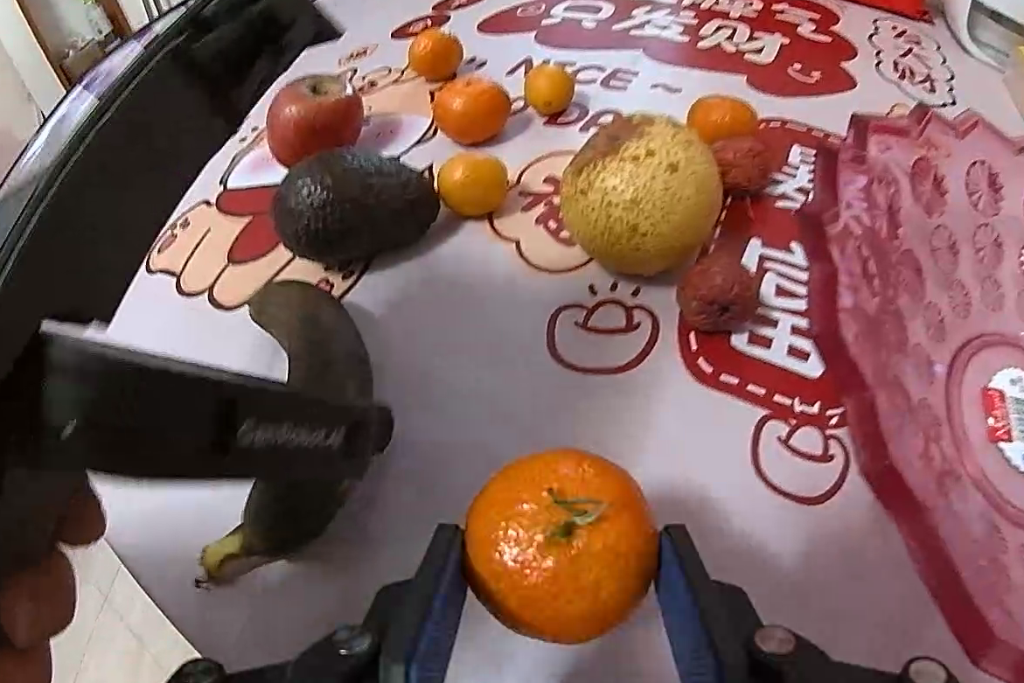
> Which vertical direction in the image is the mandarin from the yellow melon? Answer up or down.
down
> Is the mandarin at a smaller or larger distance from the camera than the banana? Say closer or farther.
closer
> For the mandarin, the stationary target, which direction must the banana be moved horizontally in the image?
right
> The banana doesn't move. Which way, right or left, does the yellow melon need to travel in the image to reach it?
left
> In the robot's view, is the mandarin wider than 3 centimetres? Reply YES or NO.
YES
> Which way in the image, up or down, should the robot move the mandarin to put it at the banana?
up
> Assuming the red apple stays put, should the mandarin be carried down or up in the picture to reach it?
up
